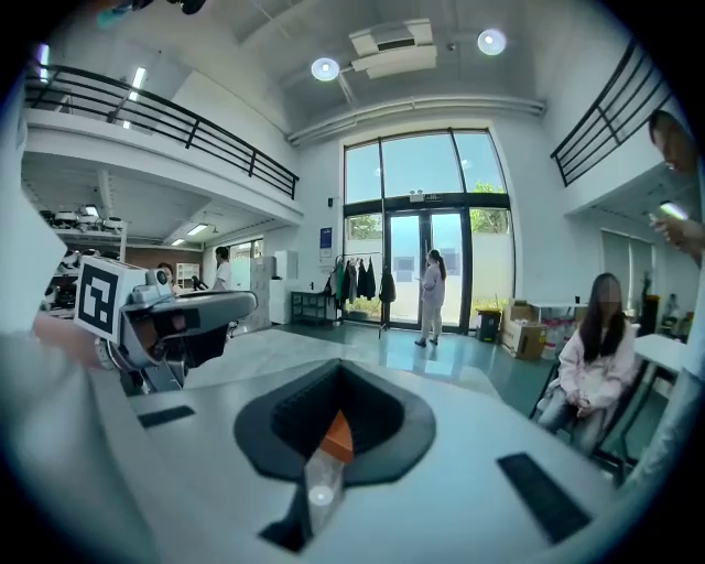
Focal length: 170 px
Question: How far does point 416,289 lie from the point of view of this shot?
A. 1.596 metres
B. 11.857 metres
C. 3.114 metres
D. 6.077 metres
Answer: C

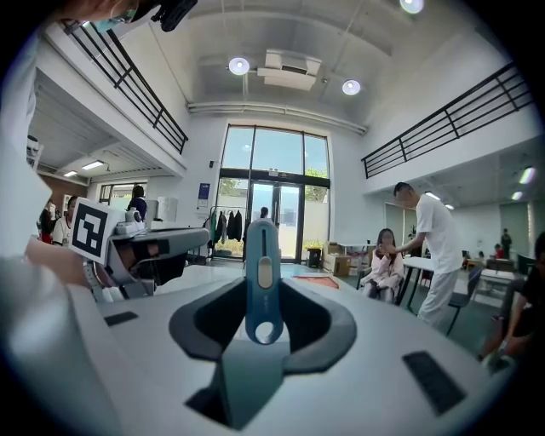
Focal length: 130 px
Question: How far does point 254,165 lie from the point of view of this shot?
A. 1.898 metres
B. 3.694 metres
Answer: B

